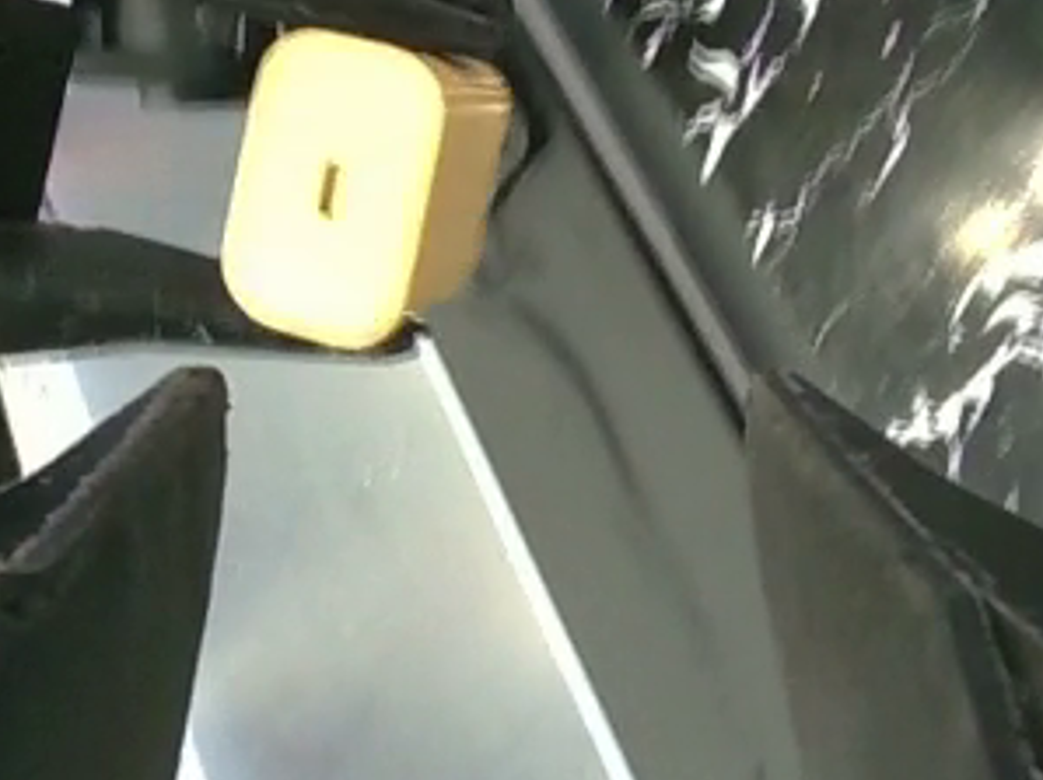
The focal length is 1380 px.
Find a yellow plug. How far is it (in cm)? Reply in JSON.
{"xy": [372, 141], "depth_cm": 19.1}
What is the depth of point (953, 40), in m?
0.387
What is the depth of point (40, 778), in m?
0.086
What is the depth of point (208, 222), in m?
0.712
